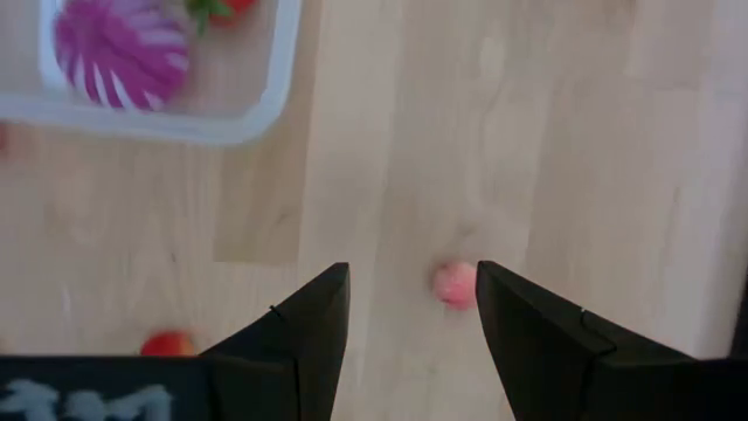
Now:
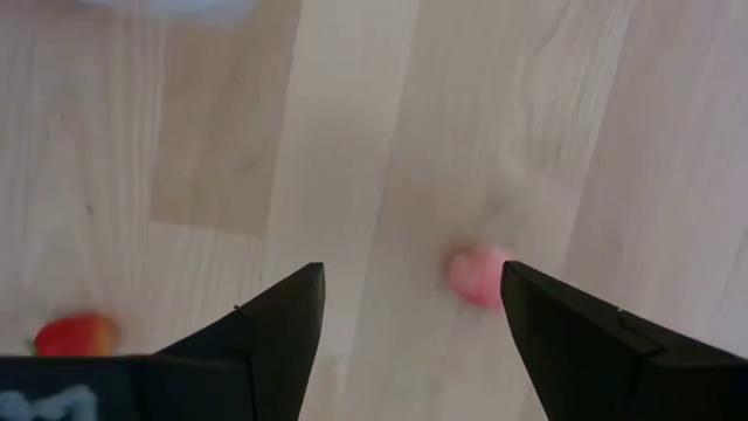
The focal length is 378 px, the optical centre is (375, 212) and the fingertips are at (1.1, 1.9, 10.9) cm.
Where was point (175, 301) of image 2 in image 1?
[234, 317]
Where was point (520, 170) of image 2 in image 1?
[481, 204]
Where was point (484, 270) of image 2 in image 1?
[460, 280]
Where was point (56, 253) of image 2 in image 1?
[150, 288]
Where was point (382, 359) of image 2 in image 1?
[389, 354]
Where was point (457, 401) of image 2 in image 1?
[449, 386]
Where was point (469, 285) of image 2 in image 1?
[448, 292]
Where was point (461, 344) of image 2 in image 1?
[447, 338]
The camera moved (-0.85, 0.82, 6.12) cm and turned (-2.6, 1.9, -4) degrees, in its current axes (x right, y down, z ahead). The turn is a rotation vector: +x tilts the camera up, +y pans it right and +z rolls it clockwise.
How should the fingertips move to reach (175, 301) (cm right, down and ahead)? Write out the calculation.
Match in image 1: (234, 317)
Lens distortion: small
Corrected for the turn = (234, 317) rotated by (2.6, -1.9, 4) degrees = (215, 290)
Parallax in x = 215 - 175 = 40 px
Pixels from centre = 215 - 375 = -160 px
Depth = (focal length * move right - pixels from centre * move ahead) / parallax = (378 * (-0.85) - (-160) * 6.12) / 40 = (-321.3 - (-979.2)) / 40 = 657.9 / 40 = 16.4 cm
Right of the camera = (x - centre x) * depth / focal length = (175 - 375) * 16.4 / 378 = -8.7 cm
Down from the camera = (y - centre y) * depth / focal length = (301 - 212) * 16.4 / 378 = 3.9 cm
Offset = (right, down, depth) - fingertips = (-8.7, 3.9, 16.4) - (1.1, 1.9, 10.9) = (-9.8, 2.0, 5.5) cm
Between the fingers? no
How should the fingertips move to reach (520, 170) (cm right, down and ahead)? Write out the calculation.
Match in image 1: (481, 204)
Lens distortion: small
Corrected for the turn = (481, 204) rotated by (2.6, -1.9, 4) degrees = (469, 194)
Parallax in x = 469 - 520 = -51 px
Pixels from centre = 469 - 375 = 94 px
Depth = (focal length * move right - pixels from centre * move ahead) / parallax = (378 * (-0.85) - 94 * 6.12) / (-51) = (-321.3 - 575.28) / (-51) = -896.58 / (-51) = 17.6 cm
Right of the camera = (x - centre x) * depth / focal length = (520 - 375) * 17.6 / 378 = 6.8 cm
Down from the camera = (y - centre y) * depth / focal length = (170 - 212) * 17.6 / 378 = -2.0 cm
Offset = (right, down, depth) - fingertips = (6.8, -2.0, 17.6) - (1.1, 1.9, 10.9) = (5.7, -3.9, 6.7) cm
Between the fingers? no
